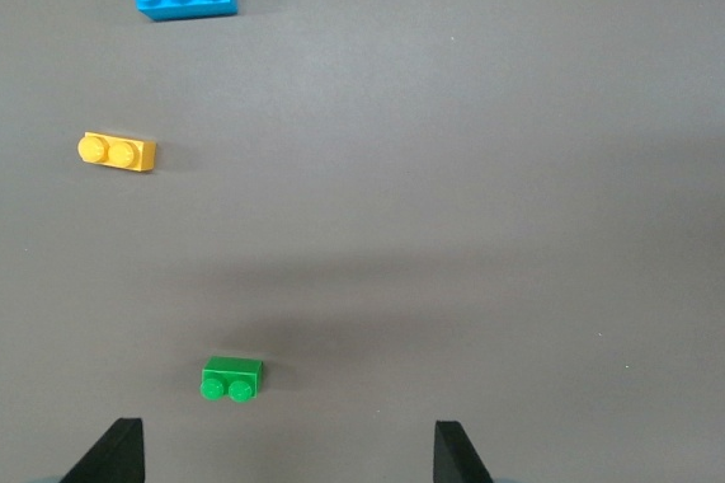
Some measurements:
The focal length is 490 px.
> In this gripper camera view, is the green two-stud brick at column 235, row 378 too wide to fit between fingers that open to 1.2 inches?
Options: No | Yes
Yes
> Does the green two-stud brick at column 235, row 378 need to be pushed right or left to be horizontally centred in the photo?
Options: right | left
right
